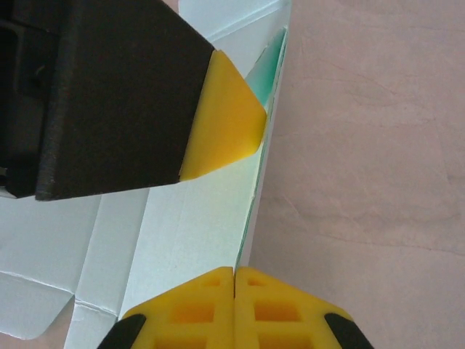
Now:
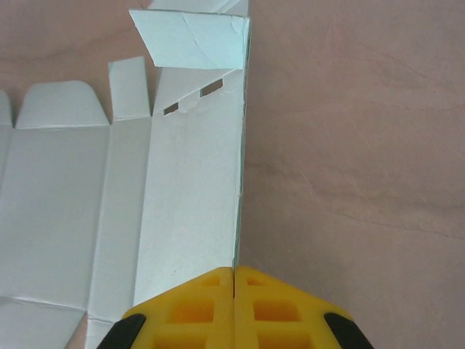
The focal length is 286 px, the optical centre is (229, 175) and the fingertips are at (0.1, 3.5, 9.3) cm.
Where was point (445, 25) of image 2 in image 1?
[410, 42]
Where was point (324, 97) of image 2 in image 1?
[301, 120]
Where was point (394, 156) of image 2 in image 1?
[374, 175]
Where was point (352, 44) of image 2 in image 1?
[323, 65]
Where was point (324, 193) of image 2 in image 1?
[310, 217]
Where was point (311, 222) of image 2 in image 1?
[300, 246]
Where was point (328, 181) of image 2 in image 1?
[312, 204]
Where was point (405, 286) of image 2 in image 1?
[395, 301]
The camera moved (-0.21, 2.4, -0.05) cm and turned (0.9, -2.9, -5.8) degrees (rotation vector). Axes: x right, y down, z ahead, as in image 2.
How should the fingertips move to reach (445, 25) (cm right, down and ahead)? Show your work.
Match in image 1: (410, 42)
Lens distortion: small
Without the rotation = (410, 42) rotated by (-0.9, 2.9, 5.8) degrees = (442, 63)
Disparity in y = 63 - 25 = 38 px
Pixels from centre = 63 - 175 = -112 px
Depth = (focal length * move down - pixels from centre * move ahead) / disparity = (286 * 2.4 - (-112) * (-0.05)) / 38 = (686.4 - 5.6) / 38 = 680.8 / 38 = 17.9 cm
Right of the camera ≈ 13.7 cm
Down from the camera ≈ -9.4 cm
From the fingertips = (right, down, depth) - fingertips = (13.7, -9.4, 17.9) - (0.1, 3.5, 9.3) = (13.6, -12.9, 8.6) cm
Would closing now pinch that exact spot? no
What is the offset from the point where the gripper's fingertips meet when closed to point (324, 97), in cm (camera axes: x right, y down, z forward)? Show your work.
Match in image 1: (301, 120)
Lens distortion: small
Without the rotation = (301, 120) rotated by (-0.9, 2.9, 5.8) degrees = (321, 132)
Disparity in y = 132 - 97 = 35 px
Pixels from centre = 132 - 175 = -43 px
Depth = (focal length * move down - pixels from centre * move ahead) / disparity = (286 * 2.4 - (-43) * (-0.05)) / 35 = (686.4 - 2.15) / 35 = 684.25 / 35 = 19.6 cm
Right of the camera = (x - centre x) * depth / focal length = (324 - 229) * 19.6 / 286 = 6.5 cm
Down from the camera = (y - centre y) * depth / focal length = (97 - 175) * 19.6 / 286 = -5.3 cm
From the fingertips = (right, down, depth) - fingertips = (6.5, -5.3, 19.6) - (0.1, 3.5, 9.3) = (6.4, -8.8, 10.3) cm
Would closing now pinch that exact spot? no
